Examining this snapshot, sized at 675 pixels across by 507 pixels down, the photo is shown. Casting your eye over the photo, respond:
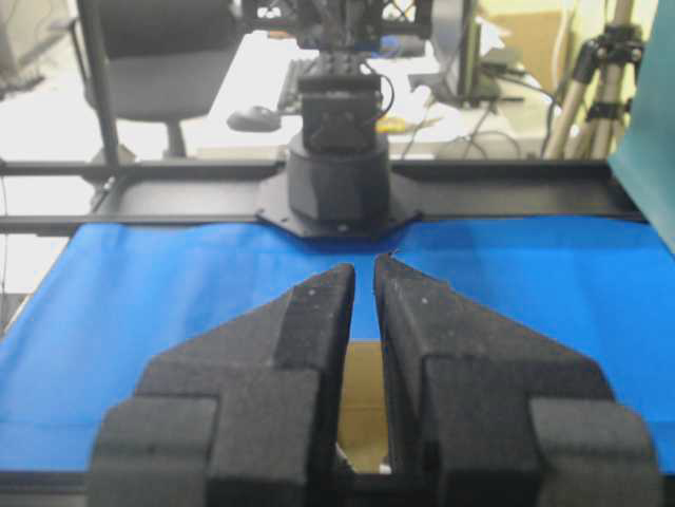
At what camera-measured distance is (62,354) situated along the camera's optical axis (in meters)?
0.61

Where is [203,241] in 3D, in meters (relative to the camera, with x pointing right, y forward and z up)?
(-0.147, 0.776, 0.025)

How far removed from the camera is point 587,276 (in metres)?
0.71

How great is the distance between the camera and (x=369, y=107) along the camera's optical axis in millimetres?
723

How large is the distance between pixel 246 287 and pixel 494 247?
0.28 metres

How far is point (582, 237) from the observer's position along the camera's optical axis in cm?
78.2

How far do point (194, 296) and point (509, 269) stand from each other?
0.33 metres

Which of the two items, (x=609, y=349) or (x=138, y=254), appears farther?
(x=138, y=254)

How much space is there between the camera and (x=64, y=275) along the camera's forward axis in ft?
2.36

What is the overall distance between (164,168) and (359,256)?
0.35 meters

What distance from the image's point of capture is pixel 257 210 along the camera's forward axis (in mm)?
824

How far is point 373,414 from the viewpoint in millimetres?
542

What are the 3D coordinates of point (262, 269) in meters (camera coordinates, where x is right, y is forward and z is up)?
(-0.075, 0.722, -0.007)

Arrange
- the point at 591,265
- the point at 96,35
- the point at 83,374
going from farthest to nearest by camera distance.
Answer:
1. the point at 96,35
2. the point at 591,265
3. the point at 83,374

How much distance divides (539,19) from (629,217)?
1608 millimetres

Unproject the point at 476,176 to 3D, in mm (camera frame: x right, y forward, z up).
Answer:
(195, 933, 117)

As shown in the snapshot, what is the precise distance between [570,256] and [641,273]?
0.07 metres

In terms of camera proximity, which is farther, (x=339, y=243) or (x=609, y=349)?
(x=339, y=243)

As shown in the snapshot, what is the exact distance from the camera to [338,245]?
2.510ft

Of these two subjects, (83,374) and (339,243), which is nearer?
(83,374)

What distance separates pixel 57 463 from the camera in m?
0.50

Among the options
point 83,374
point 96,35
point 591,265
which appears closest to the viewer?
point 83,374

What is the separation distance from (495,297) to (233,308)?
25.7cm
